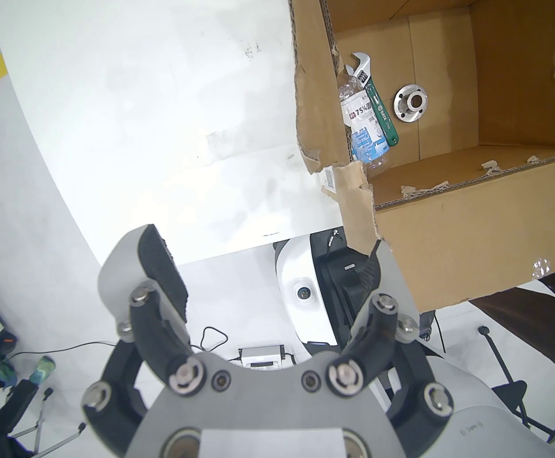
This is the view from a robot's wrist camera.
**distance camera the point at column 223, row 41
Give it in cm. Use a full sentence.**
Relative to the camera, the point at column 223, row 41 sits at a depth of 30.5 centimeters.

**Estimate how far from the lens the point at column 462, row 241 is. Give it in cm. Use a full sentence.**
The camera sees the point at column 462, row 241 at a depth of 22.8 centimeters.

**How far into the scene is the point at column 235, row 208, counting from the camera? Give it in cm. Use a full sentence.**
The point at column 235, row 208 appears at a camera distance of 39.4 centimeters.

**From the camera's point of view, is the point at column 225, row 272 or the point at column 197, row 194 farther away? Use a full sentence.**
Comparing the point at column 197, row 194 with the point at column 225, row 272, the object at greater depth is the point at column 225, row 272.

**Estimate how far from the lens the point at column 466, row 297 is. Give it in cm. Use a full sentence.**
Along the camera's viewing axis, the point at column 466, row 297 is 22.6 centimeters out.

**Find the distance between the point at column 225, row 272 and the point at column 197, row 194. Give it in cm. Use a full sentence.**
The real-world distance between the point at column 225, row 272 and the point at column 197, row 194 is approximately 82.4 centimeters.

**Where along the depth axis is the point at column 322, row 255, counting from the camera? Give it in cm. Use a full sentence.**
Judging by eye, the point at column 322, row 255 is 82.1 centimeters from the camera.

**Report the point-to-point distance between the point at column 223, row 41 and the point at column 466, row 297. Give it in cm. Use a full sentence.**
Taking depth into account, the point at column 223, row 41 and the point at column 466, row 297 are 46.7 centimeters apart.

